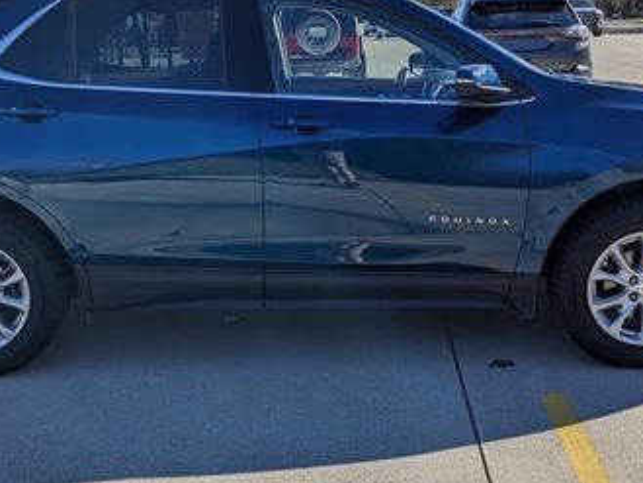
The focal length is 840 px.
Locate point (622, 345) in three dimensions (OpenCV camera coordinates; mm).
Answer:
(1409, 483, 3932)

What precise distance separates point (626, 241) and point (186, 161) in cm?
205

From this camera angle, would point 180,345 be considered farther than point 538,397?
Yes

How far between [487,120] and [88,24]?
1.92 m

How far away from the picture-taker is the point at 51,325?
4.02 meters

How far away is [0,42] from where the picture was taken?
12.8 ft

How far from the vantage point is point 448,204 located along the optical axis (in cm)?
382

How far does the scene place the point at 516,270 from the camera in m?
3.90

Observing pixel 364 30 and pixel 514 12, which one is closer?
pixel 364 30

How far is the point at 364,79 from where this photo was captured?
4272 mm

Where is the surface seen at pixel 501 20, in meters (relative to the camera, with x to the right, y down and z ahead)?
(2.46, -3.02, 11.31)

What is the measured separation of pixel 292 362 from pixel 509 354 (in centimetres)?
107

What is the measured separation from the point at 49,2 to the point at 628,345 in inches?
124

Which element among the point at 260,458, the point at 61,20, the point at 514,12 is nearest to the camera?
the point at 260,458

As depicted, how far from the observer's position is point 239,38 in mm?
3893

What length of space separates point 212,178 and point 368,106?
2.58ft

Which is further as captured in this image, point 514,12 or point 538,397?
point 514,12

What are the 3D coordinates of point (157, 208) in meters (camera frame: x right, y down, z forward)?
(-0.75, -0.15, 3.85)

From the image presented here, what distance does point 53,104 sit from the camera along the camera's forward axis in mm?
3818

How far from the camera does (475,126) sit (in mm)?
3794

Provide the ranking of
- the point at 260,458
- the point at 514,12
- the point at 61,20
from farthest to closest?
the point at 514,12, the point at 61,20, the point at 260,458

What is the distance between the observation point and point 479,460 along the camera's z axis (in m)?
3.24

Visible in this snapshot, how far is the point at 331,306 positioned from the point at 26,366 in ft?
5.00
